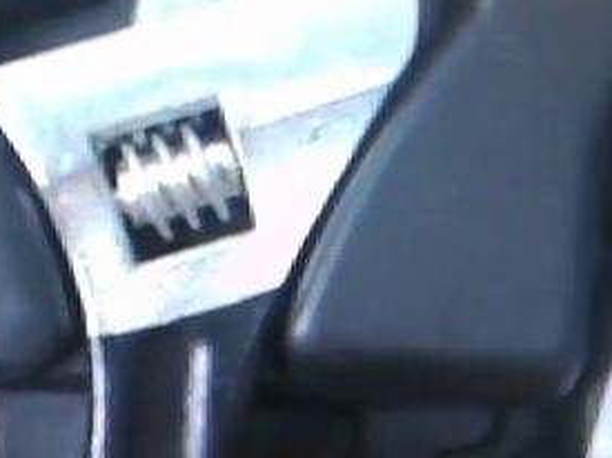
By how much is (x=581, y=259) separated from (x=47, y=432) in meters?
0.07

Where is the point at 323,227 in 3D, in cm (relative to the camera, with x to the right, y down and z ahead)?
(0.2, 0.0, 13.3)

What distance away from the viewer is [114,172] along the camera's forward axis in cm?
13.0

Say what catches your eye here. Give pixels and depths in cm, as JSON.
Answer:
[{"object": "adjustable wrench", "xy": [214, 116], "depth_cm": 13.1}]

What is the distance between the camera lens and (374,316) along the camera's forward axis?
5.16 inches

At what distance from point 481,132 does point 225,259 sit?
34 mm

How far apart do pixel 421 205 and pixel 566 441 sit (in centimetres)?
3.9

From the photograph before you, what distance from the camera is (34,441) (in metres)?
0.14

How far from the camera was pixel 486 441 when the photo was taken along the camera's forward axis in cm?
14.5

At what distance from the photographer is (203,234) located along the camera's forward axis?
13.2 centimetres

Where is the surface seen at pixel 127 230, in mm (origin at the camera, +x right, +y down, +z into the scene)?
(-21, 0, 131)

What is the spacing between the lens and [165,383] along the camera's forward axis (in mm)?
132

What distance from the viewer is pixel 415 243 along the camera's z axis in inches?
5.18

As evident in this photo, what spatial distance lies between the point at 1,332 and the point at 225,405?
0.093 ft

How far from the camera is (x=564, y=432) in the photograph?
144 millimetres
